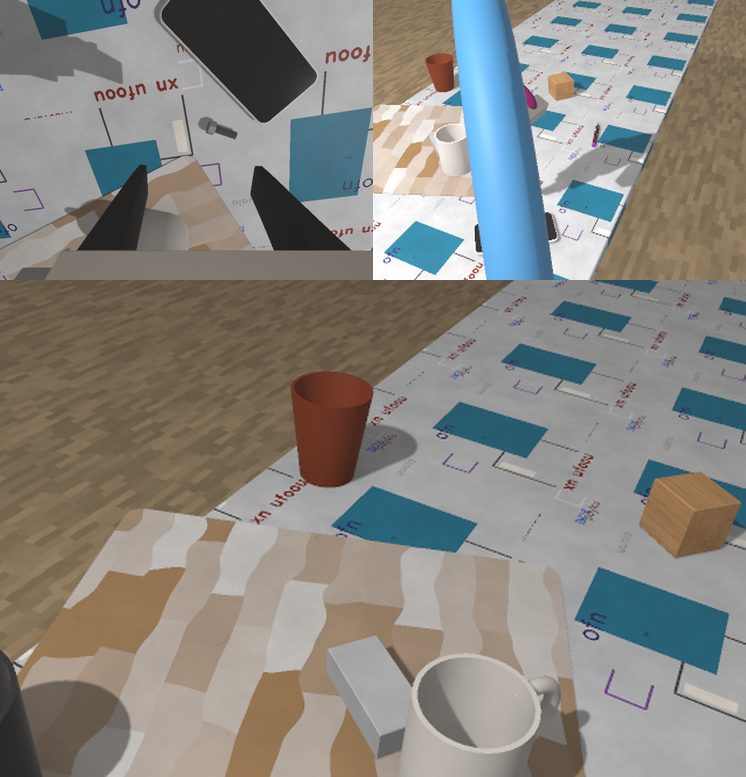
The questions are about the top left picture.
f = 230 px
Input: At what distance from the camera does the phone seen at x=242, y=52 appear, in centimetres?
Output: 19.7 cm
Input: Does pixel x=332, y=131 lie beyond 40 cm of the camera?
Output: no
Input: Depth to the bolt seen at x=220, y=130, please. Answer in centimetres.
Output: 22.6 cm
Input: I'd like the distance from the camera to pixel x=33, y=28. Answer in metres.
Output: 0.198 m
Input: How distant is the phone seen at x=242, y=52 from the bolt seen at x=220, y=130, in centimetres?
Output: 7.3 cm
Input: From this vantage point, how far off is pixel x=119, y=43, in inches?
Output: 8.0 in
